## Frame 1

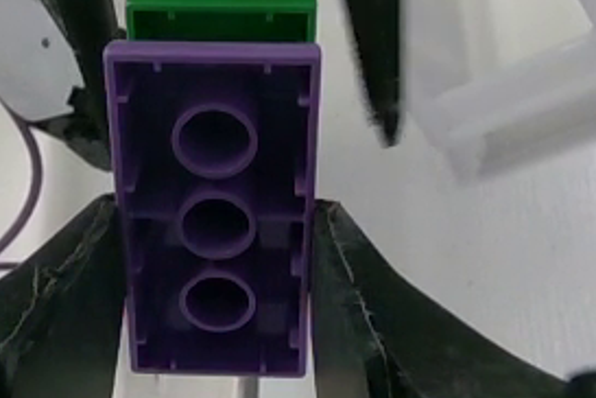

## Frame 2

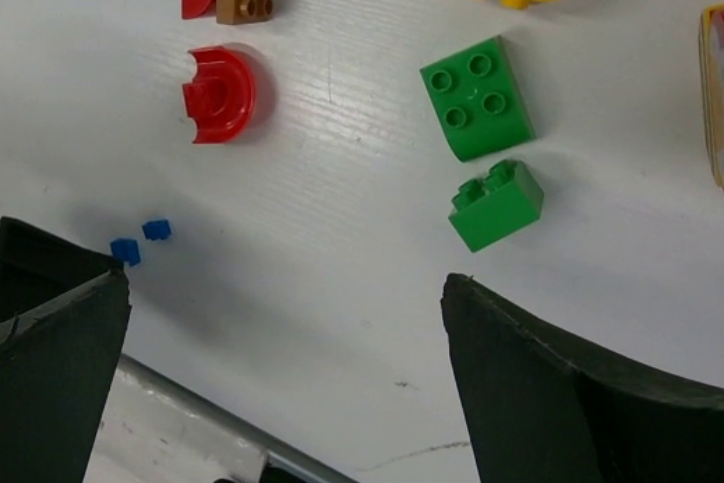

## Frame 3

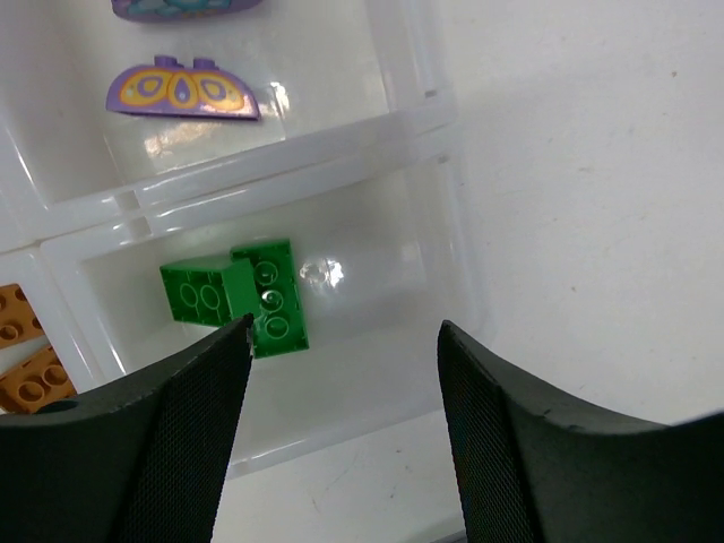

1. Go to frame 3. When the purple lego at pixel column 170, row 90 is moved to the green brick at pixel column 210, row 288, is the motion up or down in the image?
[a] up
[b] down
[b] down
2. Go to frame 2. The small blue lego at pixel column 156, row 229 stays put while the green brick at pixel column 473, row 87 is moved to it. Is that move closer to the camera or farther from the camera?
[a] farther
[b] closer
[a] farther
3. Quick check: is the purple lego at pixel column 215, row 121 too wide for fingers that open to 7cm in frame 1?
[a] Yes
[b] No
[b] No
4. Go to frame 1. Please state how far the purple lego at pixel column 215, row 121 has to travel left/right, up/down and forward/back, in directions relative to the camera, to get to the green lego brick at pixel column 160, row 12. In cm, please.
Left 0.9cm; up 1.8cm; forward 0.3cm.
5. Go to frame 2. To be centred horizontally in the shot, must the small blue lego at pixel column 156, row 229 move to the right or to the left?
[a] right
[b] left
[a] right
